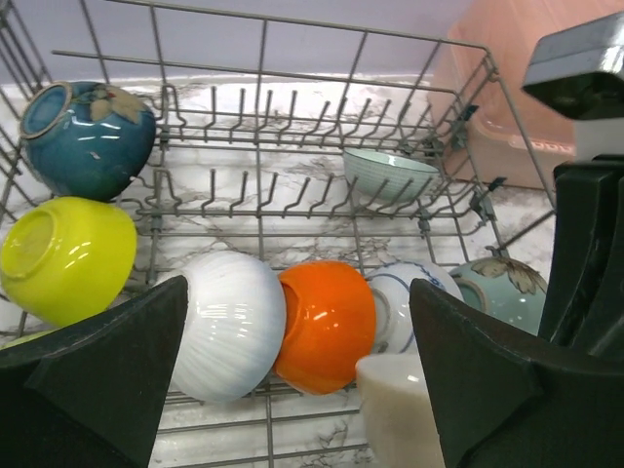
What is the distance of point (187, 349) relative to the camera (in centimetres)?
26.0

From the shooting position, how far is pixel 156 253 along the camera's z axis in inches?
16.61

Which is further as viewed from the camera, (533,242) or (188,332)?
(533,242)

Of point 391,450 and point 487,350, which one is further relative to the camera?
point 391,450

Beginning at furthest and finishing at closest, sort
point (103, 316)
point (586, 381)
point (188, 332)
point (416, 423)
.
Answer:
point (188, 332) → point (416, 423) → point (103, 316) → point (586, 381)

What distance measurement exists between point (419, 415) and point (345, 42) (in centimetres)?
54.9

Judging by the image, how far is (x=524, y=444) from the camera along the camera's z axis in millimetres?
69

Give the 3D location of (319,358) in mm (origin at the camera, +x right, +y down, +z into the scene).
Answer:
(3, 92, 292)

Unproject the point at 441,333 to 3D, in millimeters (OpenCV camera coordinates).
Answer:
(37, 28, 111)

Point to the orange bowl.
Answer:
(327, 322)

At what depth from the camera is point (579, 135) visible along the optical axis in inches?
7.53

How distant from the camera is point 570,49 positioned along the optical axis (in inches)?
6.10

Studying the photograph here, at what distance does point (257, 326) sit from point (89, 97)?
25.2cm

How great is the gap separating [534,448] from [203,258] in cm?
26.6

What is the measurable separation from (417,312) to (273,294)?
0.169 m

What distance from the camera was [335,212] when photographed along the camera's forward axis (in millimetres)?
487

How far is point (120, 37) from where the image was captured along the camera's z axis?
0.486 meters

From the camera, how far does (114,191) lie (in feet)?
1.159
